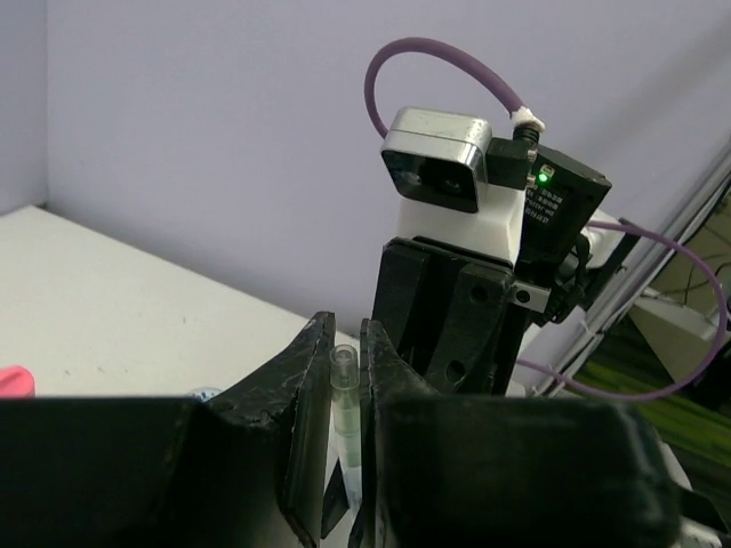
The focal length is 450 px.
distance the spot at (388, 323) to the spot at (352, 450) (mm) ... 64
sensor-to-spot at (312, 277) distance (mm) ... 824
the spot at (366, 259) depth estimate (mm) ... 790
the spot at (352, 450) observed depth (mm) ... 152
